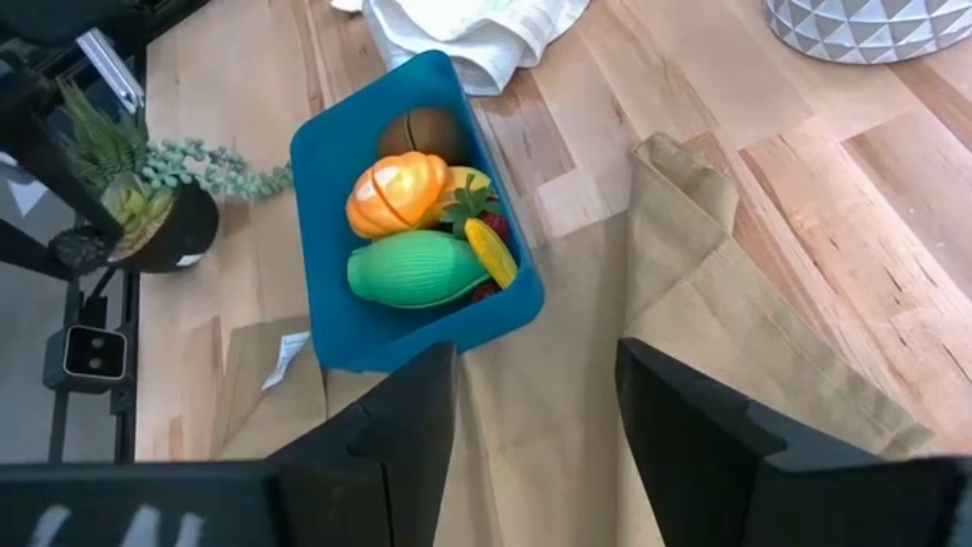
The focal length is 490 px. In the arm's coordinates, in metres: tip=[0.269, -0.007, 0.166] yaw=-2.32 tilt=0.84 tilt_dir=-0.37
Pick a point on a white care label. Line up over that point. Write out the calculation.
White care label: at (292, 342)
Going straight down, the gripper lands at: (642, 432)
Error right in the picture ≈ -0.239 m
Error up in the picture ≈ 0.070 m
Picture right, in the arm's axes = (cos(yaw), sin(yaw)) = (cos(-2.32), sin(-2.32)) = (-0.681, -0.732)
Picture up, in the arm's axes = (-sin(yaw), cos(yaw)) = (0.732, -0.681)
Move = error right × picture right + error up × picture up = -0.239 × (-0.681, -0.732) + 0.070 × (0.732, -0.681) = (0.214, 0.127) m
Goal = tip + move = (0.269, -0.007) + (0.214, 0.127) = (0.483, 0.120) m
Length of the move = √(0.214² + 0.127²) = 0.249 m
Already lined up (within 0.02 m)? 0.249 ≥ 0.02, so no
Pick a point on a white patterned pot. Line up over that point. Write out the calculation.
White patterned pot: at (845, 31)
Going straight down, the gripper lands at: (642, 432)
Error right in the picture ≈ 0.132 m
Error up in the picture ≈ 0.198 m
Picture right, in the arm's axes = (cos(yaw), sin(yaw)) = (cos(-2.32), sin(-2.32)) = (-0.681, -0.732)
Picture up, in the arm's axes = (-sin(yaw), cos(yaw)) = (0.732, -0.681)
Move = error right × picture right + error up × picture up = 0.132 × (-0.681, -0.732) + 0.198 × (0.732, -0.681) = (0.055, -0.231) m
Goal = tip + move = (0.269, -0.007) + (0.055, -0.231) = (0.324, -0.238) m
Length of the move = √(0.055² + (-0.231)²) = 0.237 m
Already lined up (within 0.02 m)? 0.237 ≥ 0.02, so no
